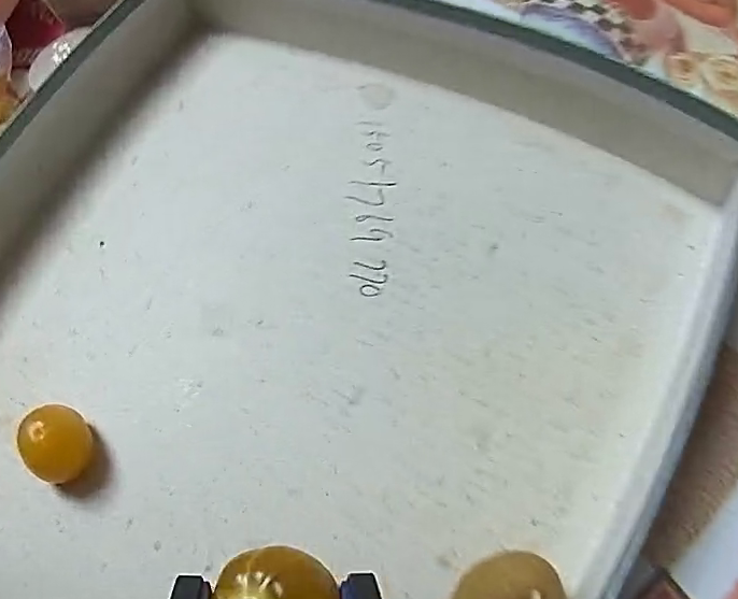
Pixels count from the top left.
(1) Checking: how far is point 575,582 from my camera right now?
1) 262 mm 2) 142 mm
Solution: 2)
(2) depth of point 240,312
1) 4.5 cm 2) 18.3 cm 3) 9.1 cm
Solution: 2)
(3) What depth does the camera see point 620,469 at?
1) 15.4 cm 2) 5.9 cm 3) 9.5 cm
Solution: 1)
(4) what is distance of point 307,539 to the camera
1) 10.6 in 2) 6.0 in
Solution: 2)
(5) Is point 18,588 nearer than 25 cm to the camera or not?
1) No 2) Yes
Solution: 2)
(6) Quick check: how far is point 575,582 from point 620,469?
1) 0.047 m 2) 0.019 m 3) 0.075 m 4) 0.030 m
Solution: 4)
